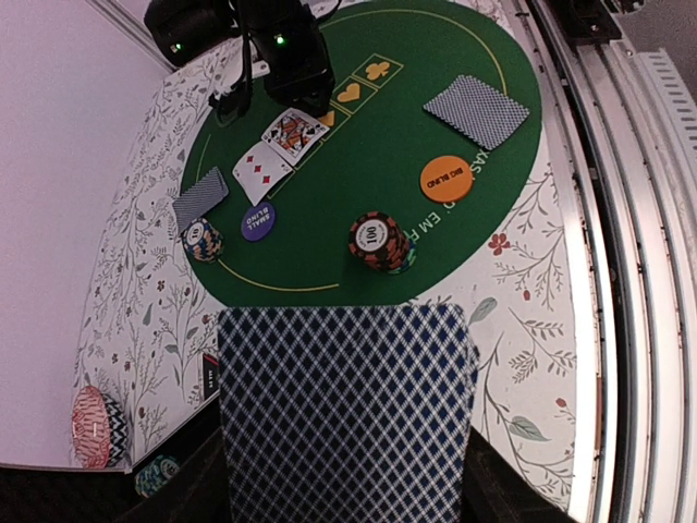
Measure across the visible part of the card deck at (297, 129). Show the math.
Physical size ≈ 6.0 cm
Endpoints: (276, 152), (310, 116)
Size in the image = √((310 - 276)² + (152 - 116)²) = 50 px
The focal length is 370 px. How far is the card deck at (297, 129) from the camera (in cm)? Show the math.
Distance = focal length × physical size / size in the image = 370 × 6.0 / 50 = 44.4 cm
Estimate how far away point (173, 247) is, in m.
0.468
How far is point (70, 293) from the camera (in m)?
0.521
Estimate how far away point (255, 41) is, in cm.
29.7
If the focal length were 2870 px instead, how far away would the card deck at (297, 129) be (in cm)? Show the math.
Distance = focal length × physical size / size in the image = 2870 × 6.0 / 50 = 344.4 cm
